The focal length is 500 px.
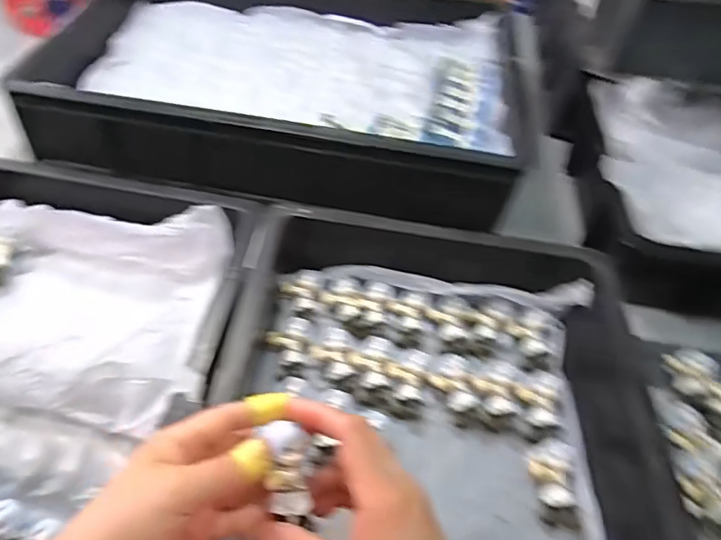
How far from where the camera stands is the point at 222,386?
0.35m

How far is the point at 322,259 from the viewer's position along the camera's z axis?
534 millimetres

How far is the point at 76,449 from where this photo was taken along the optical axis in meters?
0.35

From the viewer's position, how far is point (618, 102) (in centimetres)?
64.9

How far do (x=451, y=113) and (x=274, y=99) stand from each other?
22.9 cm

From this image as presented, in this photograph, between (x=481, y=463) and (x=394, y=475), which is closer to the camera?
(x=394, y=475)

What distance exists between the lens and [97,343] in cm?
36.4

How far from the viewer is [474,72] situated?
73.4cm

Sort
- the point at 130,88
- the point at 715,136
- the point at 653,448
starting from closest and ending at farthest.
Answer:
1. the point at 653,448
2. the point at 130,88
3. the point at 715,136

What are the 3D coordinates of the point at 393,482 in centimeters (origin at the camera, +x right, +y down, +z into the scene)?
(1.5, 10.9, 25.8)

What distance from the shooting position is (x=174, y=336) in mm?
372

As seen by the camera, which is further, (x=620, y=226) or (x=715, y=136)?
(x=715, y=136)

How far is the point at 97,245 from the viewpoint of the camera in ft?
1.35

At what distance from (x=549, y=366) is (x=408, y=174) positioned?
24.1 centimetres

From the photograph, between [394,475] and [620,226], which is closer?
[394,475]

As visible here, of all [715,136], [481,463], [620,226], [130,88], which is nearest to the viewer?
[481,463]

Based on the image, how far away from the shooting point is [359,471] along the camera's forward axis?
26.0cm

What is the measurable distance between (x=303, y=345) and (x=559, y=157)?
1.635 feet

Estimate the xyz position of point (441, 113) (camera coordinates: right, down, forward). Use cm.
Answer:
(9.4, -19.7, 67.8)

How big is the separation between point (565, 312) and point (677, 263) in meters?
0.12

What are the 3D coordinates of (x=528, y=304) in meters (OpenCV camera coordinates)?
(0.157, 0.035, 0.527)

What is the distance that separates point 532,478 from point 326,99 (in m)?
0.51

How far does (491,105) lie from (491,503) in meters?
0.48
